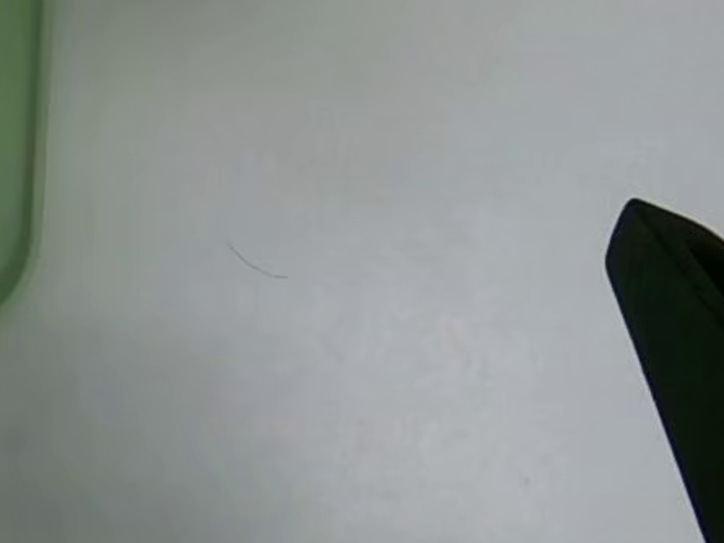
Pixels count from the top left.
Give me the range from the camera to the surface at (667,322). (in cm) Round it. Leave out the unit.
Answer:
12
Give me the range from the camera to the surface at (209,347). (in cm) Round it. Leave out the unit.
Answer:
30
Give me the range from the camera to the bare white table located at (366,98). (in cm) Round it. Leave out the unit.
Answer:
30
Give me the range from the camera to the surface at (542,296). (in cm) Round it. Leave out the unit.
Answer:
32
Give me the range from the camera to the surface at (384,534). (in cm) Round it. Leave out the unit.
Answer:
32
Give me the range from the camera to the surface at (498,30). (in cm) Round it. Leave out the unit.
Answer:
30
